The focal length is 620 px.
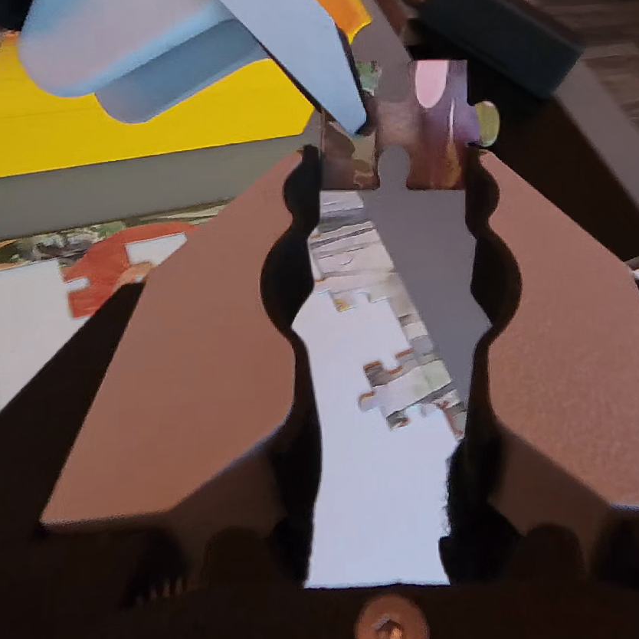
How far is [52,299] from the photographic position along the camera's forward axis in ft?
1.018

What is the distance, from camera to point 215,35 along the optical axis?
158mm

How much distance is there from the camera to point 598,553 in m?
0.067

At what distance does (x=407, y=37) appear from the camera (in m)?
0.463

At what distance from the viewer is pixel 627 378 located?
0.249 feet

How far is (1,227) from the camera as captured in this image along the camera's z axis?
319 mm

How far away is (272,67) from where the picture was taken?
310mm

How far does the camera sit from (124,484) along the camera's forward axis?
74 mm
